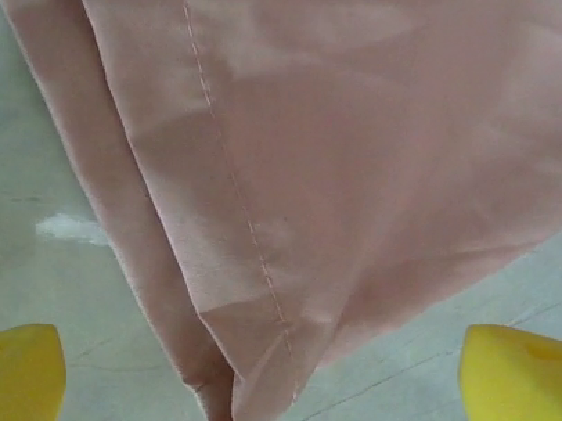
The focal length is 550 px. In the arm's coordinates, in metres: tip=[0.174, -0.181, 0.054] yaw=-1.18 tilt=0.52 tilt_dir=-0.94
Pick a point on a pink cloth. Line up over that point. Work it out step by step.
Pink cloth: at (346, 56)
Spot straight below the gripper: (185, 261)
Offset right in the picture ≈ 0.041 m
Offset up in the picture ≈ 0.042 m
Picture right, in the arm's axes = (cos(yaw), sin(yaw)) = (cos(-1.18), sin(-1.18)) = (0.381, -0.925)
Picture up, in the arm's axes = (-sin(yaw), cos(yaw)) = (0.925, 0.381)
Move = offset right * picture right + offset up * picture up = 0.041 * (0.381, -0.925) + 0.042 * (0.925, 0.381) = (0.054, -0.022) m
New position = tip + move = (0.174, -0.181) + (0.054, -0.022) = (0.228, -0.203) m
Distance to move = sqrt(0.054^2 + (-0.022)^2) = 0.058 m
Already lined up (within 0.02 m)? 0.058 >= 0.02, so no
